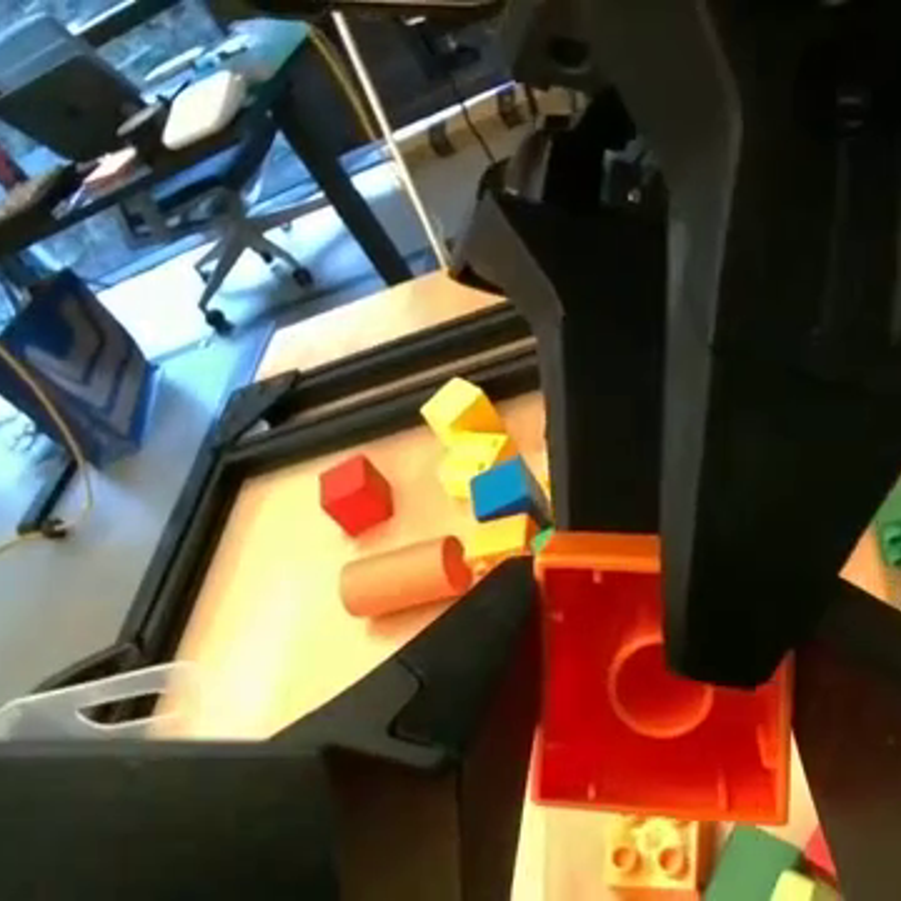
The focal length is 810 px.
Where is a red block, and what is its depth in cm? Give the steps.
Position in the image: (359, 501)
Edge pixels: (338, 466), (372, 527)
Size in the image = √((372 - 338)² + (527 - 466)²) = 70 px
True size ≈ 4.0 cm
Depth = focal length · true size / size in the image = 810 · 4.0 / 70 = 46.3 cm
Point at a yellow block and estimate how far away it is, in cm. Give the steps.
Position in the image: (459, 411)
Edge pixels: (442, 439), (486, 395)
Size in the image = √((486 - 442)² + (439 - 395)²) = 62 px
True size ≈ 3.6 cm
Depth = focal length · true size / size in the image = 810 · 3.6 / 62 = 47.0 cm
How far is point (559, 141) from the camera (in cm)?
14.4
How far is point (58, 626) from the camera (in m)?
2.196
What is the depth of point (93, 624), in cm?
214.0
